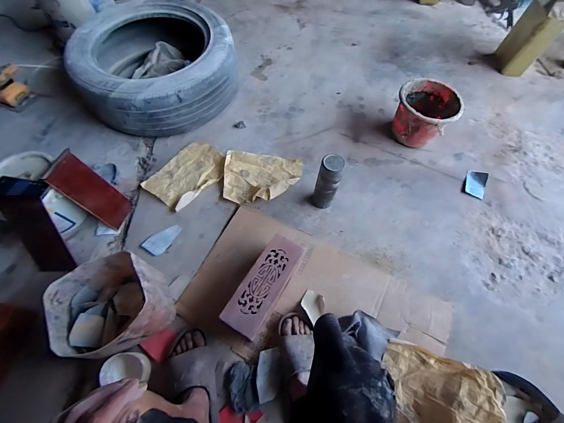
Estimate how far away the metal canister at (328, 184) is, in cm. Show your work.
Edges: (335, 154), (320, 208)
True size ~ 17.8 cm
Size in the image = sqrt((335 - 320)**2 + (208 - 154)**2) = 56 px
Focal length ~ 290 px
Distance = focal length * true size / size in the image = 290 * 17.8 / 56 = 92.2 cm
